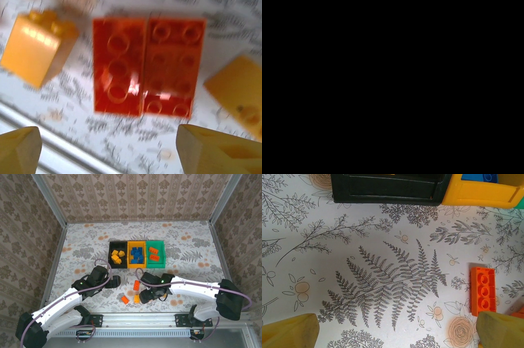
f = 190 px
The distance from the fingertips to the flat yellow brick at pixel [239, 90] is 8.5cm.
